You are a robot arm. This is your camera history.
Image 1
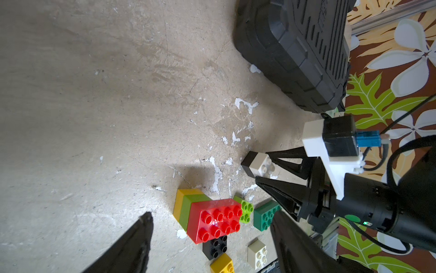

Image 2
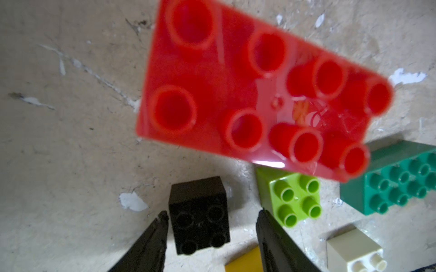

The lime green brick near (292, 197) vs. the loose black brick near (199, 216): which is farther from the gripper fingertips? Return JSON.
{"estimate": "lime green brick"}

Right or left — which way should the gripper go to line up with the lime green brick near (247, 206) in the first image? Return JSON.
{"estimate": "right"}

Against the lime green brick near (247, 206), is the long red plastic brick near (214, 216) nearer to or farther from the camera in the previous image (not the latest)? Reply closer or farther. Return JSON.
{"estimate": "closer"}

